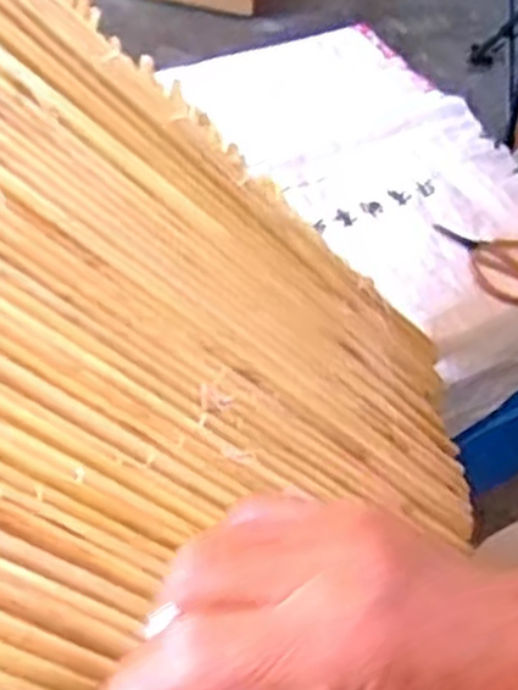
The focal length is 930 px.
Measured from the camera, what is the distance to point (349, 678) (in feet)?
0.755

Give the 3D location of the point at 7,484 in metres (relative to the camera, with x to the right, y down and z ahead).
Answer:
(-0.088, 0.050, 0.335)

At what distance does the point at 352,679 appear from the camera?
230 millimetres

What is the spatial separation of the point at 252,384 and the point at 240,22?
1.172m

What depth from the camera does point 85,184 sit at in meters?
0.462

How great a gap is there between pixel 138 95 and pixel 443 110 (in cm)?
44.3

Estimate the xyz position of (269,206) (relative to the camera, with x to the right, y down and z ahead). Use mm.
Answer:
(8, -86, 591)

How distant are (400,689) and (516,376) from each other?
1.872 ft

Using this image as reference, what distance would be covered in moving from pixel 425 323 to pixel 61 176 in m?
0.360

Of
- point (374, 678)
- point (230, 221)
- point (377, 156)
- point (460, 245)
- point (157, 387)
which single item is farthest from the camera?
point (377, 156)

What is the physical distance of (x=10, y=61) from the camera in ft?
1.518

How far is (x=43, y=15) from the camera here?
0.503 m

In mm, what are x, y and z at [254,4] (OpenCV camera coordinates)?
(-4, -534, 1520)

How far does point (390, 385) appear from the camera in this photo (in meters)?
0.615

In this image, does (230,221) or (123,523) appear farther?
(230,221)

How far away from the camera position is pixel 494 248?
0.784 metres

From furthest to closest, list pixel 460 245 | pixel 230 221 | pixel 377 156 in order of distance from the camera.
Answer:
pixel 377 156 → pixel 460 245 → pixel 230 221

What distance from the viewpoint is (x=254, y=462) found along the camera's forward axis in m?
0.455

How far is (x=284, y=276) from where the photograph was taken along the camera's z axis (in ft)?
1.868

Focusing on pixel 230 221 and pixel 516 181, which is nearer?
pixel 230 221

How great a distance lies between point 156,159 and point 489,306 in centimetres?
33.3

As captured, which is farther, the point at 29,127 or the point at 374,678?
the point at 29,127

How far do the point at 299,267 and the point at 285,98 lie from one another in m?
0.369
